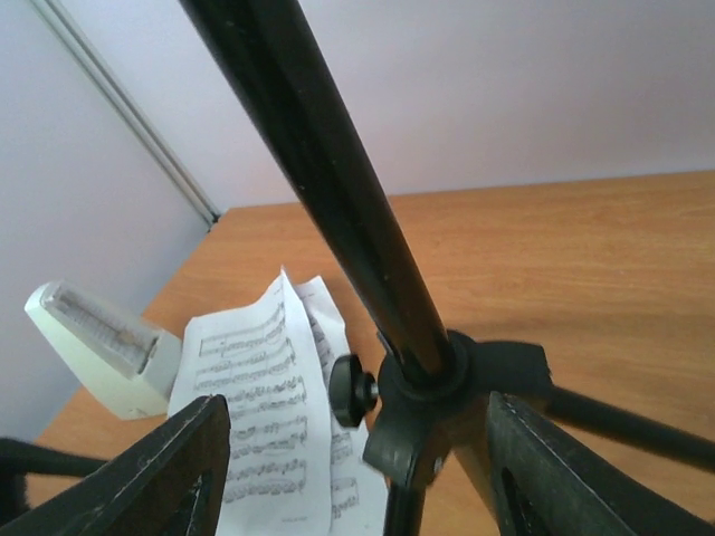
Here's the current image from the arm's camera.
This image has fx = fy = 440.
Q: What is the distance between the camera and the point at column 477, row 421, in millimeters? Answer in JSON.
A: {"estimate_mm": 136}
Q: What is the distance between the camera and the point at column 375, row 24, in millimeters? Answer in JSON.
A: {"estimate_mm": 504}
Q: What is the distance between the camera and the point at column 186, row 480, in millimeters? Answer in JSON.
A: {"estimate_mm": 73}
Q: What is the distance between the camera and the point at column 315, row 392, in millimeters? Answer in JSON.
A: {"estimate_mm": 470}
